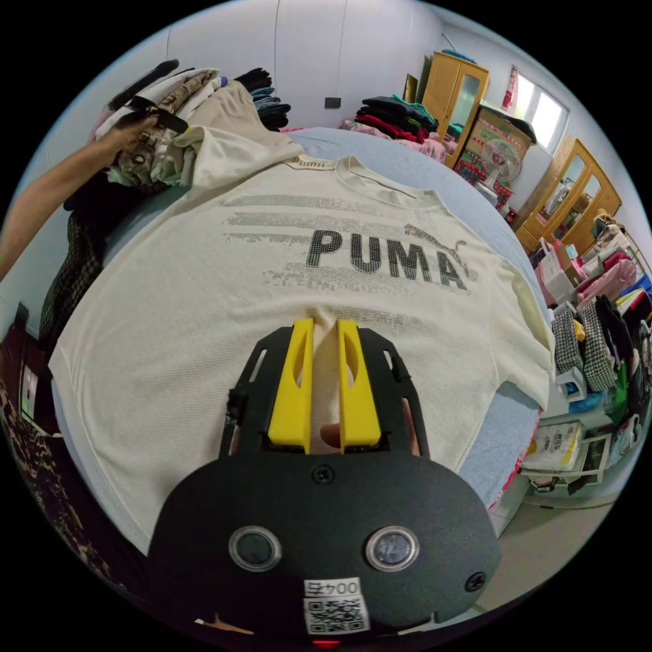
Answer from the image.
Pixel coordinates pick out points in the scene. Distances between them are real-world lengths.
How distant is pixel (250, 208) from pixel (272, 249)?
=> 11.9 cm.
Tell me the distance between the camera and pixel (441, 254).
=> 24.2 cm.
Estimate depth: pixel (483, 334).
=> 19.3 cm.
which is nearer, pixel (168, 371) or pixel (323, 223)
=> Pixel (168, 371).
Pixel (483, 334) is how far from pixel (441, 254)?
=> 13.2 cm.
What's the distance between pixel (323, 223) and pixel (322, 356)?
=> 19.5 cm.
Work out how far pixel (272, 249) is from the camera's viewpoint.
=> 22.7 cm.
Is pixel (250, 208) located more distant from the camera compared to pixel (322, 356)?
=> Yes.
